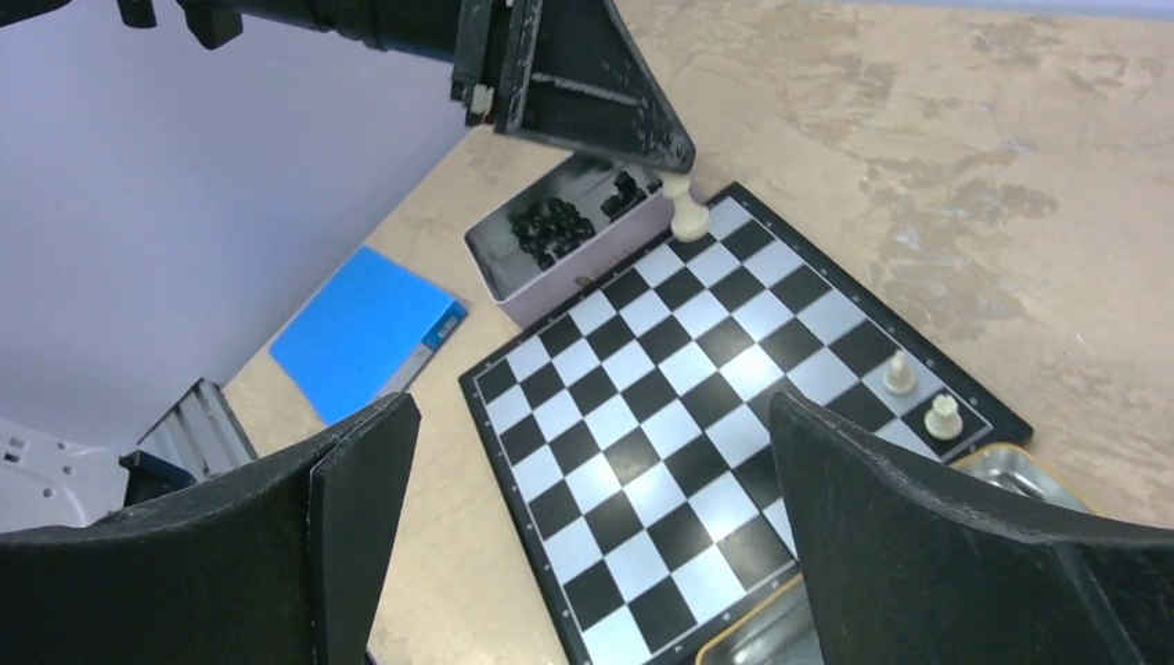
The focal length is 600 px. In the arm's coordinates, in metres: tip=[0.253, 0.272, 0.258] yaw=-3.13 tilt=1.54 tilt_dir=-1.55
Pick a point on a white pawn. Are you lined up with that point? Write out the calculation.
White pawn: at (943, 419)
Going straight down, the gripper lands at: (775, 606)
Gap right in the picture ≈ 0.107 m
Gap up in the picture ≈ 0.082 m
Picture right, in the arm's axes = (cos(yaw), sin(yaw)) = (cos(-3.13), sin(-3.13)) = (-1.000, -0.012)
Picture up, in the arm's axes = (-sin(yaw), cos(yaw)) = (0.012, -1.000)
Move = gap right × picture right + gap up × picture up = 0.107 × (-1.000, -0.012) + 0.082 × (0.012, -1.000) = (-0.106, -0.083) m
Goal = tip + move = (0.253, 0.272) + (-0.106, -0.083) = (0.147, 0.189) m
Length of the move = √((-0.106)² + (-0.083)²) = 0.135 m
Lined up (within 0.02 m)? 0.135 ≥ 0.02, so no
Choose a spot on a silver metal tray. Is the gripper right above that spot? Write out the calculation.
Silver metal tray: at (771, 637)
Going straight down, the gripper lands at: (775, 606)
Gap right in the picture ≈ -0.005 m
Gap up in the picture ≈ -0.013 m
Picture right, in the arm's axes = (cos(yaw), sin(yaw)) = (cos(-3.13), sin(-3.13)) = (-1.000, -0.012)
Picture up, in the arm's axes = (-sin(yaw), cos(yaw)) = (0.012, -1.000)
Move = gap right × picture right + gap up × picture up = -0.005 × (-1.000, -0.012) + (-0.013) × (0.012, -1.000) = (0.005, 0.013) m
Goal = tip + move = (0.253, 0.272) + (0.005, 0.013) = (0.258, 0.285) m
Length of the move = √(0.005² + 0.013²) = 0.014 m
Lined up (within 0.02 m)? 0.014 < 0.02, so yes
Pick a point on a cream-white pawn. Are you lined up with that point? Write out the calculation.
Cream-white pawn: at (899, 377)
Going straight down, the gripper lands at: (775, 606)
Gap right in the picture ≈ 0.092 m
Gap up in the picture ≈ 0.109 m
Picture right, in the arm's axes = (cos(yaw), sin(yaw)) = (cos(-3.13), sin(-3.13)) = (-1.000, -0.012)
Picture up, in the arm's axes = (-sin(yaw), cos(yaw)) = (0.012, -1.000)
Move = gap right × picture right + gap up × picture up = 0.092 × (-1.000, -0.012) + 0.109 × (0.012, -1.000) = (-0.091, -0.110) m
Goal = tip + move = (0.253, 0.272) + (-0.091, -0.110) = (0.162, 0.162) m
Length of the move = √((-0.091)² + (-0.110)²) = 0.143 m
Lined up (within 0.02 m)? 0.143 ≥ 0.02, so no
